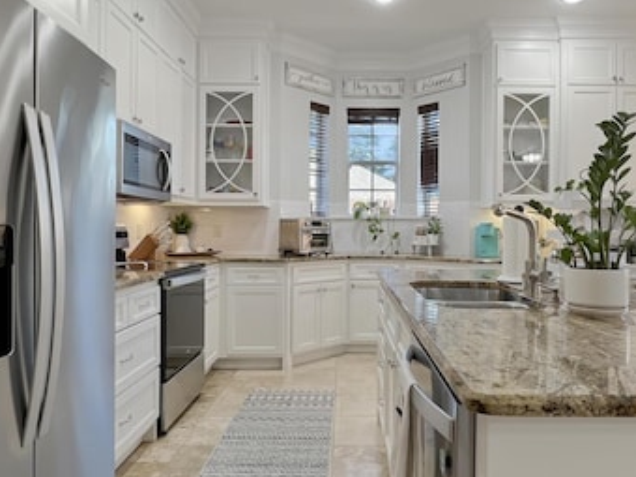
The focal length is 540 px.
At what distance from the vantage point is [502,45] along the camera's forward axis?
444 cm

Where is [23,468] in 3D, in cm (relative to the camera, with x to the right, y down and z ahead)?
(-72, 57, 138)

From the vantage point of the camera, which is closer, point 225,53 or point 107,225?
point 107,225

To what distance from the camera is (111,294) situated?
195 cm

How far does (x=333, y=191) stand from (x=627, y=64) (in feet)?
9.15

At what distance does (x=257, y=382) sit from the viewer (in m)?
4.08

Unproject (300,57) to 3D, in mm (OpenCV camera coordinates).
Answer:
(-149, -1684, 5020)

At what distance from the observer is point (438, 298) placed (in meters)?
2.37

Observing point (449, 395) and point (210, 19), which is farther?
point (210, 19)

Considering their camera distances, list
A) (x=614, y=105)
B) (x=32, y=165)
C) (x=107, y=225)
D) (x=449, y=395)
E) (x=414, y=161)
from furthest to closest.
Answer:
(x=414, y=161) → (x=614, y=105) → (x=107, y=225) → (x=32, y=165) → (x=449, y=395)

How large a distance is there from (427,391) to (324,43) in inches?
176

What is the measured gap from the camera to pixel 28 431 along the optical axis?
1.37 metres

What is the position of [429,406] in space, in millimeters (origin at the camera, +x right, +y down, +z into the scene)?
(220, 328, 1042)

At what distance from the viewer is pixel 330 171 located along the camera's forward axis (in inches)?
210

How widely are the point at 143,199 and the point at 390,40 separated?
2.84 metres

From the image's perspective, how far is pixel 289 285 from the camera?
14.3 ft

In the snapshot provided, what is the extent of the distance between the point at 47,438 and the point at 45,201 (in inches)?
25.4

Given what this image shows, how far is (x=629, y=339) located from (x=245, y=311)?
133 inches

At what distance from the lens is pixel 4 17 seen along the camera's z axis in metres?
1.29

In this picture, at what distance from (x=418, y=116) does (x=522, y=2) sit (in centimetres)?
146

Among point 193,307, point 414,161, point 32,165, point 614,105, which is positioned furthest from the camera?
point 414,161

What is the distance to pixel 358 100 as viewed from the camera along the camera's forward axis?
535cm
